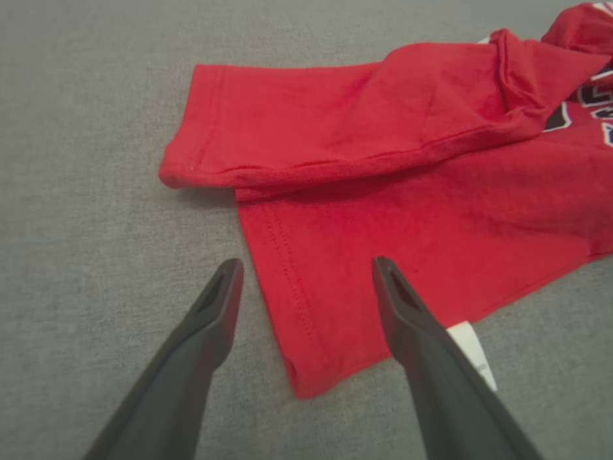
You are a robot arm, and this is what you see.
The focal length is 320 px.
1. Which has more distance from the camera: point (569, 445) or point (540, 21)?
The more distant is point (540, 21).
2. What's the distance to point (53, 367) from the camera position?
4.7 in.
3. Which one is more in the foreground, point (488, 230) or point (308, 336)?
Point (308, 336) is closest.
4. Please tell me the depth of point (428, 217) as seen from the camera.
Roughly 6.5 in.
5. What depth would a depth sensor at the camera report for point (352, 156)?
Depth: 6.0 in.
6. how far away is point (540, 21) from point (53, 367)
Around 20.1 in.
